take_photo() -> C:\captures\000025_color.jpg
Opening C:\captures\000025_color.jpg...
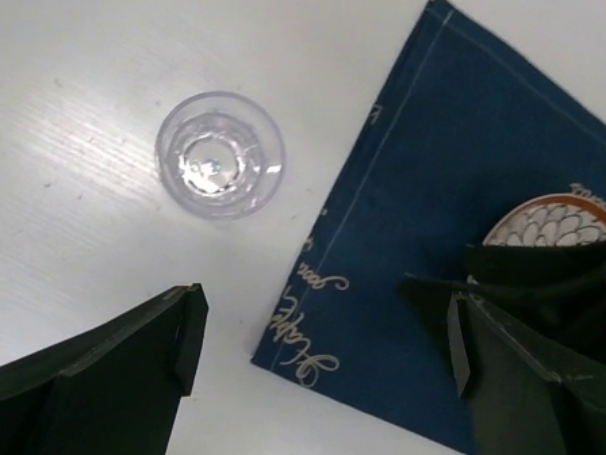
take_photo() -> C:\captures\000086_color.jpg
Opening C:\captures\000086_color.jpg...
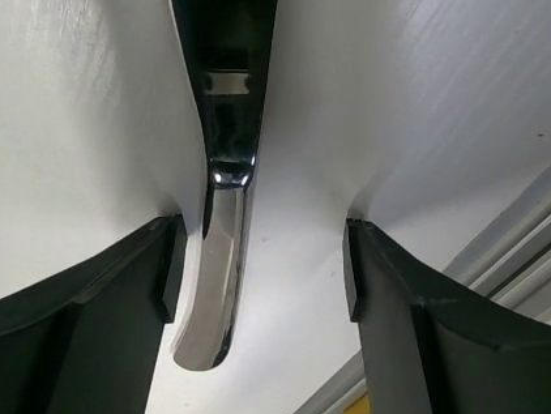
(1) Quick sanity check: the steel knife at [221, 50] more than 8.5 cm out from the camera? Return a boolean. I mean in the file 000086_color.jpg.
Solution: True
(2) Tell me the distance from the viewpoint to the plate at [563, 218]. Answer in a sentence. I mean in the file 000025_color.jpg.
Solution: I'd estimate 50.0 cm.
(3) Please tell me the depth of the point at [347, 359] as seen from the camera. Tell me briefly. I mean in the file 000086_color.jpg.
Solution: 21.5 cm, roughly.
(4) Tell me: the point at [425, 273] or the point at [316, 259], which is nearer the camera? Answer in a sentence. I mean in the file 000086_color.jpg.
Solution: That's the point at [425, 273].
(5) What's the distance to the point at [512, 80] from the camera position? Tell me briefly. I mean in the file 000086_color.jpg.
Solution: 11.4 cm from the camera.
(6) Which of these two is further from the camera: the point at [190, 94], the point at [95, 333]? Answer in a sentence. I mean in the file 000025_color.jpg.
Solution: It would be the point at [190, 94].
